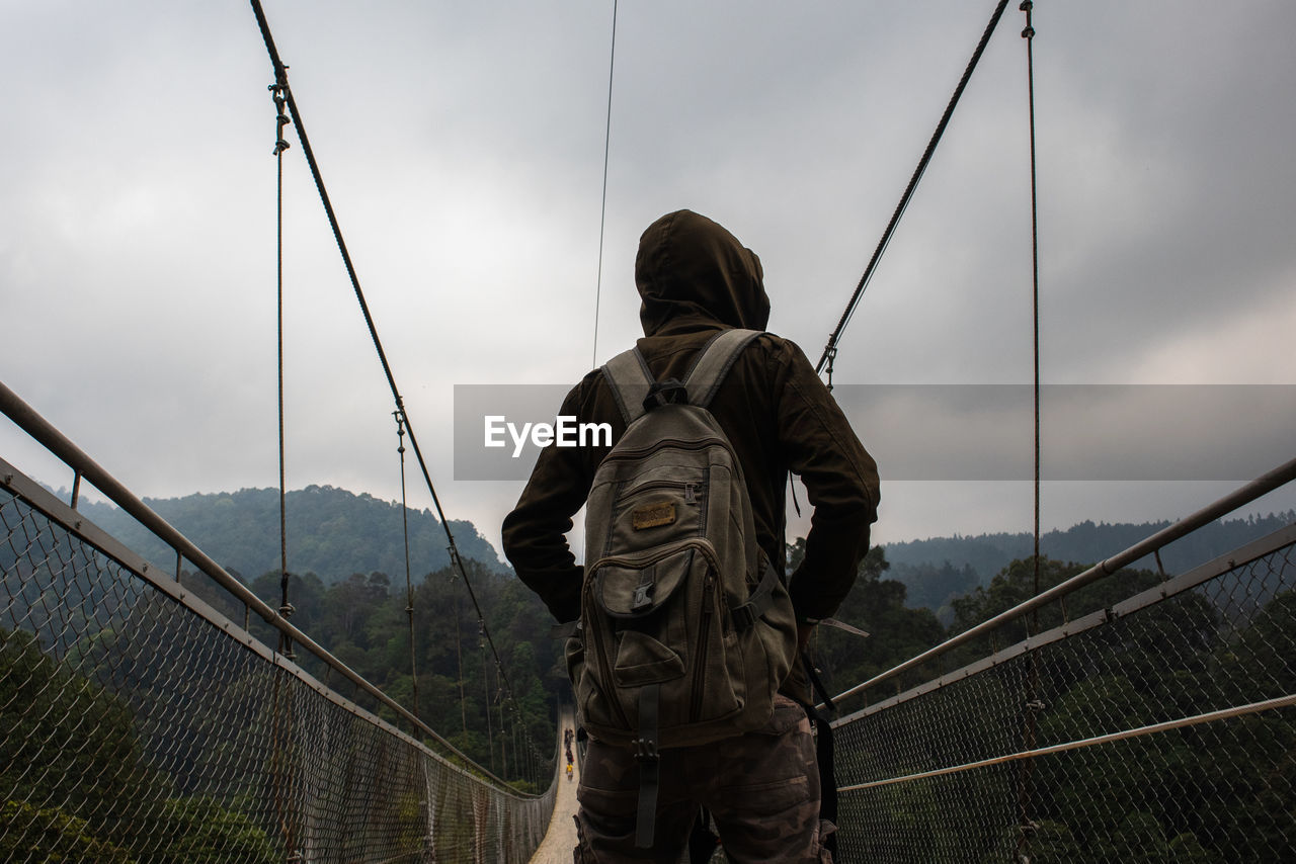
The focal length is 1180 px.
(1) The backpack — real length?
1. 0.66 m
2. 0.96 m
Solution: 1
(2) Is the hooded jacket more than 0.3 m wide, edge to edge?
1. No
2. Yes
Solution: 2
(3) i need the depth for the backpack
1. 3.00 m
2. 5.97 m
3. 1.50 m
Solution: 3
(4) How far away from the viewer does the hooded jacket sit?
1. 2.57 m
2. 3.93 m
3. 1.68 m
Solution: 3
